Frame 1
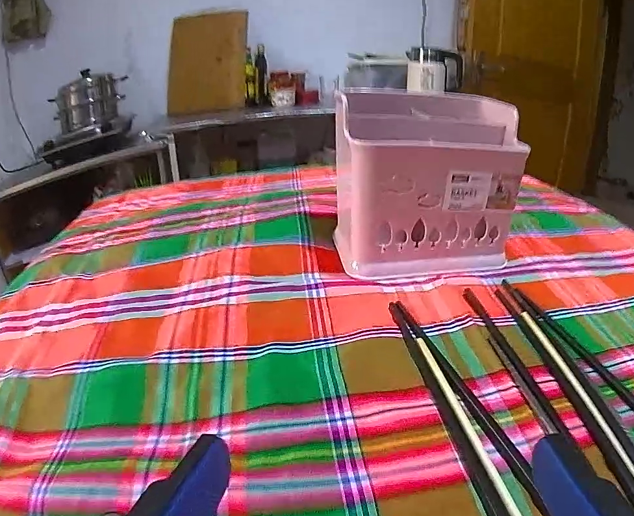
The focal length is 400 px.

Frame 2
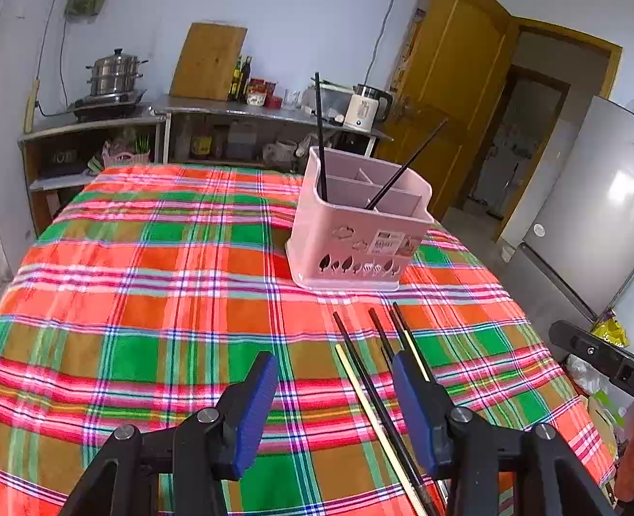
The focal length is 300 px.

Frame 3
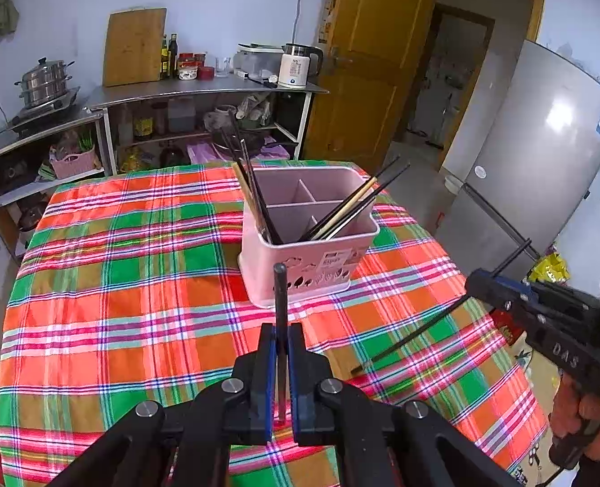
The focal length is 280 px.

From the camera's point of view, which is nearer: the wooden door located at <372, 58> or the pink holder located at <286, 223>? the pink holder
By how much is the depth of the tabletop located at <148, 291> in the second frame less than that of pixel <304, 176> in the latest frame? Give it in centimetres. 6.7 cm
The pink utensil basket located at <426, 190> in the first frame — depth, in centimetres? 29.0 cm
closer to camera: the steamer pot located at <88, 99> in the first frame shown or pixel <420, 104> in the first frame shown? pixel <420, 104> in the first frame shown
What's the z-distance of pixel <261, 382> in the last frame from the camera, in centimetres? 7.9 cm
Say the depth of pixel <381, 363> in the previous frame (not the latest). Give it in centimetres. 27.7 cm
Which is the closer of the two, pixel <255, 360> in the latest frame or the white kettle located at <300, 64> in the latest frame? pixel <255, 360> in the latest frame
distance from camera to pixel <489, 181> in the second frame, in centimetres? 333.7 cm
